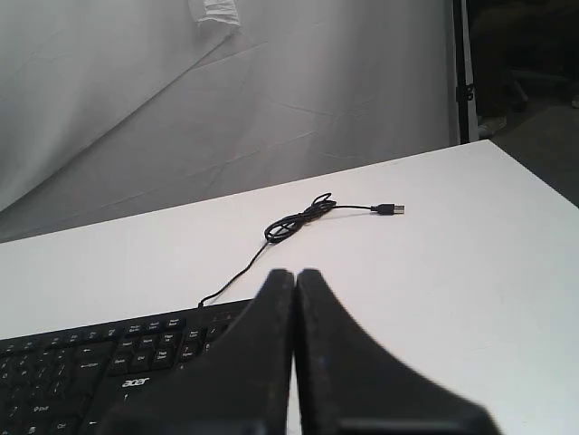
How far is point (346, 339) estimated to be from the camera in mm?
80

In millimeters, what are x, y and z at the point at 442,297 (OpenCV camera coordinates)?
(132, 85, 385)

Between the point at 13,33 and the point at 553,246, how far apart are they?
1.057m

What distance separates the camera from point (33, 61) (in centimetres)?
97.5

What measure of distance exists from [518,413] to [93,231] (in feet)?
1.945

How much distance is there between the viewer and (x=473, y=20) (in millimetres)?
2181

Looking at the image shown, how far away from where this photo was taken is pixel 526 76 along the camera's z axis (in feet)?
7.607

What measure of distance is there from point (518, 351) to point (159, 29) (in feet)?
2.954

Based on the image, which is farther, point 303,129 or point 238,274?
point 303,129

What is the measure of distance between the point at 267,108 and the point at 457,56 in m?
0.438

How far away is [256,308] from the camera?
92 millimetres

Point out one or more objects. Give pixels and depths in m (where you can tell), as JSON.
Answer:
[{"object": "cable", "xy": [294, 223]}, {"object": "keyboard", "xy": [99, 367], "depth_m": 0.382}]

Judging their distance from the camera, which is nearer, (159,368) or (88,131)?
(159,368)

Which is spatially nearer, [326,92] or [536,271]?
[536,271]

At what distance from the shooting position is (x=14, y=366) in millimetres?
405

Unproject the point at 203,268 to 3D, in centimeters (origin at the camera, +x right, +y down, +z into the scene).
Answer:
(-9.9, 8.1, 51.3)

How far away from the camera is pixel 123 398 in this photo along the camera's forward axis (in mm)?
351

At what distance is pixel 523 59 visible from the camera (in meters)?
2.288
